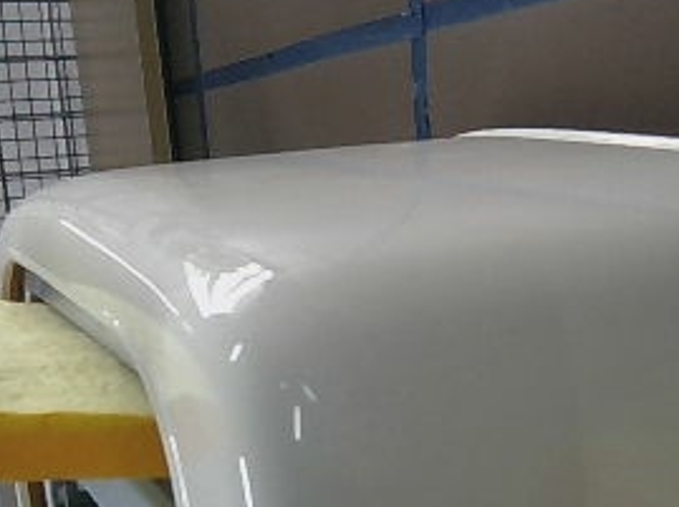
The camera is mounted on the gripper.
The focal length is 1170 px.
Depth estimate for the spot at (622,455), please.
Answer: 7.0 inches
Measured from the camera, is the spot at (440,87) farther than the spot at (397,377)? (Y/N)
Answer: Y
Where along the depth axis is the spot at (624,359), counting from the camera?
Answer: 7.2 inches
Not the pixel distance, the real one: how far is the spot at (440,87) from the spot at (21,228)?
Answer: 7.0 inches
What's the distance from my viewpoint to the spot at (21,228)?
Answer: 11.6 inches
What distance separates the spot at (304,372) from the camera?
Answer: 6.7 inches
